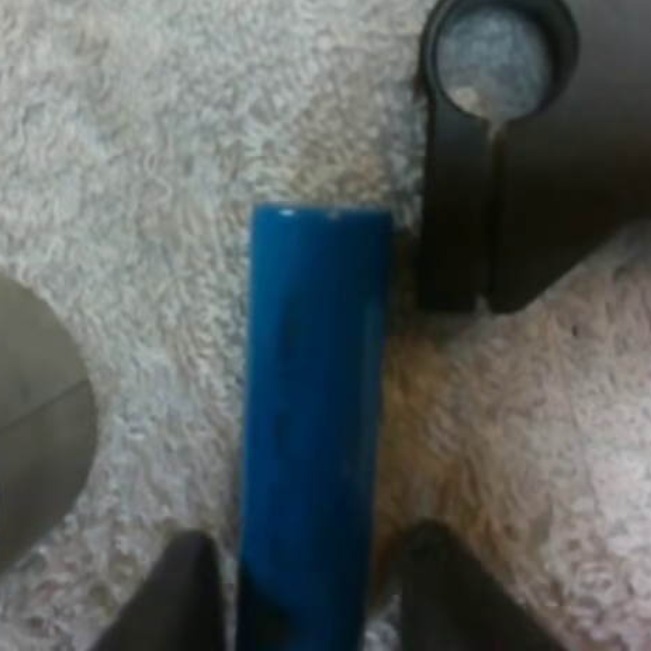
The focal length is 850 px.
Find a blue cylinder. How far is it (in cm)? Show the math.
Pixel: (319, 263)
Endpoints: (244, 428), (376, 433)
Size in the image = √((376 - 244)² + (433 - 428)²) = 132 px
Physical size ≈ 1.7 cm
Distance = focal length × physical size / size in the image = 850 × 1.7 / 132 = 10.9 cm
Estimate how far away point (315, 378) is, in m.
0.105
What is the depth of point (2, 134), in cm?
12.2
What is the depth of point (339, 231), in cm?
10.1
